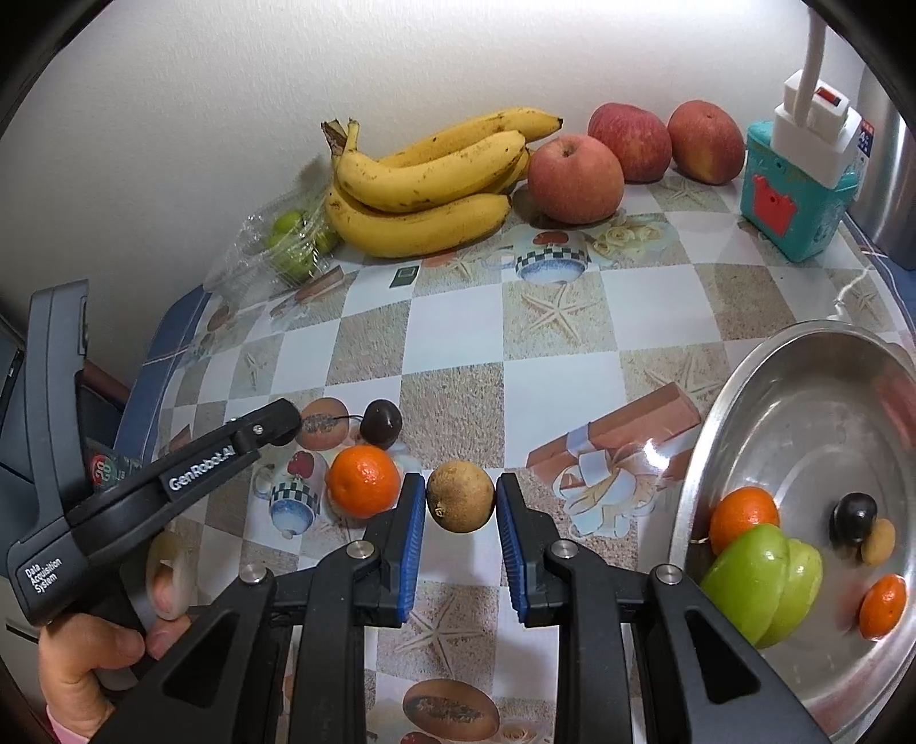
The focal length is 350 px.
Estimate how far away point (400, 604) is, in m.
0.07
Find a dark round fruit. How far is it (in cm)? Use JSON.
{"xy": [383, 422], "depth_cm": 19.6}
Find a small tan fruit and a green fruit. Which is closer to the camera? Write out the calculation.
Small tan fruit: pixel (459, 489), depth ≈ 11.6 cm
Green fruit: pixel (730, 582), depth ≈ 7.9 cm
Compare the depths: 7.9 < 11.6
Closer to the camera: green fruit
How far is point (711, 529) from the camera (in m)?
0.11
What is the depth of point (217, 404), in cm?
29.7
